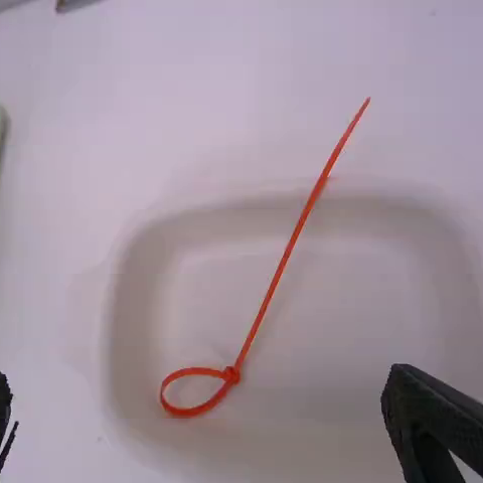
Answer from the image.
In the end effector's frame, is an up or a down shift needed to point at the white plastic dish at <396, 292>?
down
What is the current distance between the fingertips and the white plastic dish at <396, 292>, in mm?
approx 157mm
